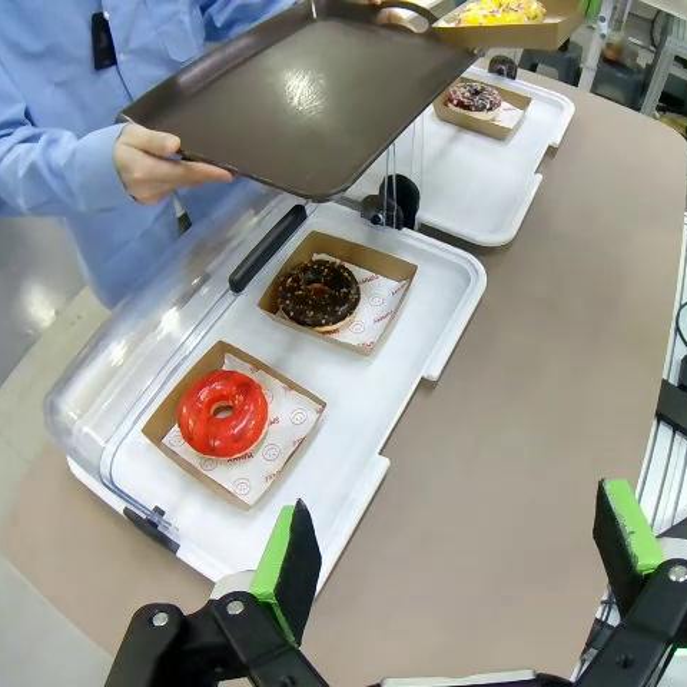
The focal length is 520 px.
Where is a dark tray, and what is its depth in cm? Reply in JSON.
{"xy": [292, 106], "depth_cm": 45.2}
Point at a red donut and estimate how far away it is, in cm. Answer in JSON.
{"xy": [219, 435], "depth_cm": 46.5}
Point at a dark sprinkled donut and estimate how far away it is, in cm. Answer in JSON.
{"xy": [471, 96], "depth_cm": 80.7}
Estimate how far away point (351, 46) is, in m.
0.517
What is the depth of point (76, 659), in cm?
102.8
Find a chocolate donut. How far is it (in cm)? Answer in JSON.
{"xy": [318, 292], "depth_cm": 57.2}
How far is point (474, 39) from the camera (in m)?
0.486
